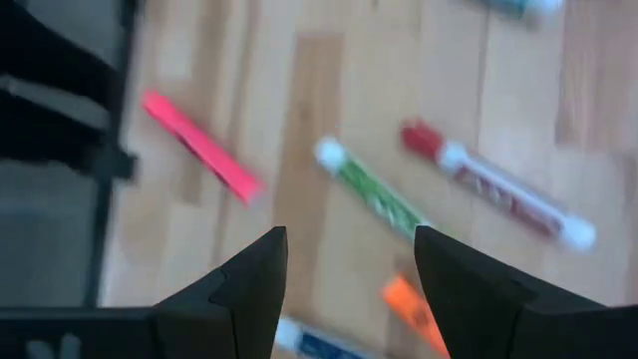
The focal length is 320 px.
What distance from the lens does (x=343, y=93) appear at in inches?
9.00

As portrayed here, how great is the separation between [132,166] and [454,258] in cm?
26.6

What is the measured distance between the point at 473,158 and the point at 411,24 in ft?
0.330

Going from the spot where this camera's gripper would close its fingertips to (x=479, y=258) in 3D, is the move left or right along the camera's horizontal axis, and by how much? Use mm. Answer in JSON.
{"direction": "right", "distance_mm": 28}

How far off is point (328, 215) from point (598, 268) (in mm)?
163

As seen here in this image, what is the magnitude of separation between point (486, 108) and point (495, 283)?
17.1 centimetres

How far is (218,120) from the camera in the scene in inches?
9.83

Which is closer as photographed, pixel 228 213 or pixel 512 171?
pixel 512 171

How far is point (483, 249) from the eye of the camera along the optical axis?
20.0 cm

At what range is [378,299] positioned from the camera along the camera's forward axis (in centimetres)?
21.2

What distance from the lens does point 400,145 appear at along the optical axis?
0.217m

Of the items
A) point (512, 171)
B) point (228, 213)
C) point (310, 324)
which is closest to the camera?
point (512, 171)

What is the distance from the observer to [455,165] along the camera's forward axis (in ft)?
0.643

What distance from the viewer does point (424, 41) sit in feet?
0.717

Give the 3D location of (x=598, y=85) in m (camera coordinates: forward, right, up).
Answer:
(0.193, 0.168, 0.057)

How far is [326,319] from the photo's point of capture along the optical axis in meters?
0.219

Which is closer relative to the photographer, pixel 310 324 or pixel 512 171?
pixel 512 171

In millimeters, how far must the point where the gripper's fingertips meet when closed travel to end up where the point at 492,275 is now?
48

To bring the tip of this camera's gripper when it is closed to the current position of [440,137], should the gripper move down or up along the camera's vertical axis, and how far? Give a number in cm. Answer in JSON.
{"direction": "up", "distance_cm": 4.6}

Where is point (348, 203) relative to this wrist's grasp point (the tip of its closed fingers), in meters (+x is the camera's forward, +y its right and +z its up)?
(0.112, 0.008, 0.003)

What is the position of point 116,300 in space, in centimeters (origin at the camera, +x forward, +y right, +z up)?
(25.9, -16.6, -9.7)

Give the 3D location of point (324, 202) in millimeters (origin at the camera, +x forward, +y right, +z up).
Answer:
(226, 3, -16)

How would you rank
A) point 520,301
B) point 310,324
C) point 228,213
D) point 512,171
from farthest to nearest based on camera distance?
point 228,213 > point 310,324 > point 512,171 > point 520,301

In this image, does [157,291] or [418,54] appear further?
[157,291]

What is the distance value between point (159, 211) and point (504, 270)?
25.1 cm

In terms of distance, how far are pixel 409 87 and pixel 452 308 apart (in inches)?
6.67

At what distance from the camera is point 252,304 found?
0.227ft
